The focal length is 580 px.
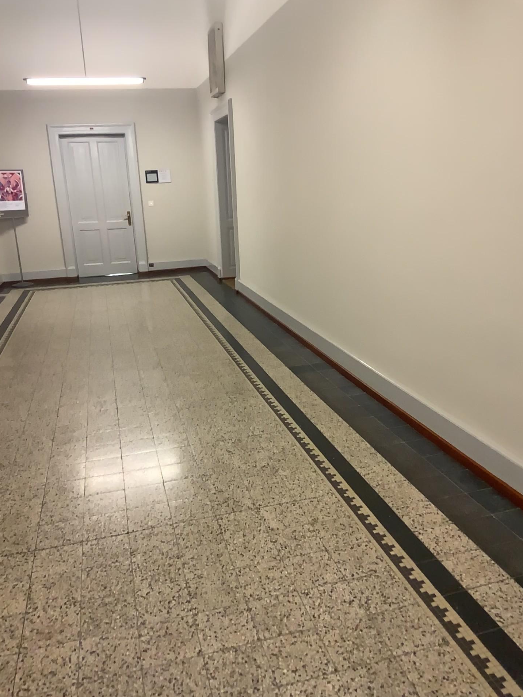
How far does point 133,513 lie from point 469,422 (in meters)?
1.80

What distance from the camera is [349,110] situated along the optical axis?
408 centimetres

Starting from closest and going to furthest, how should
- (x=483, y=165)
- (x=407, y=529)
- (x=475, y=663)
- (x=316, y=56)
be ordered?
(x=475, y=663)
(x=407, y=529)
(x=483, y=165)
(x=316, y=56)

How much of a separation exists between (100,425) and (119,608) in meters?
1.79

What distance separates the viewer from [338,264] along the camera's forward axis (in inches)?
180

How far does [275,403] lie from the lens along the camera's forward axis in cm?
408

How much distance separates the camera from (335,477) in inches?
120

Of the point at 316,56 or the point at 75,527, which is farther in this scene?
the point at 316,56

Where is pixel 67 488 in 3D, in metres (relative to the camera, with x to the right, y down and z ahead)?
(-1.01, 0.73, 3.03)

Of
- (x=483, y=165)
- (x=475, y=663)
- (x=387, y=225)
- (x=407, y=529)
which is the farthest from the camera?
(x=387, y=225)

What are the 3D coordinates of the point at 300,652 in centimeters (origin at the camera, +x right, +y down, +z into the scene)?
(13, 101, 195)

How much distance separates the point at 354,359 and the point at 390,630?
2.59 meters

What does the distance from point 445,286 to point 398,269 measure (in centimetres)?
53

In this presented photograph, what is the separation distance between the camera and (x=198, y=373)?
4.78m

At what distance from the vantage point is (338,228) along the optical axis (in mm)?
4506

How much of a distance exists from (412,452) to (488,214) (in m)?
1.34

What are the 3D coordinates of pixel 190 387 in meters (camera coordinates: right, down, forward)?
(-0.55, 0.30, 4.47)

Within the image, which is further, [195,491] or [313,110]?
[313,110]

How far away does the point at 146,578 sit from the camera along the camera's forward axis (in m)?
2.33

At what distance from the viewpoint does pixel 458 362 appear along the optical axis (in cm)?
314

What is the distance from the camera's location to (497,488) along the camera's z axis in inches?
110

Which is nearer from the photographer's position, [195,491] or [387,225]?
[195,491]

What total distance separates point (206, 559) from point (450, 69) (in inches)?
102
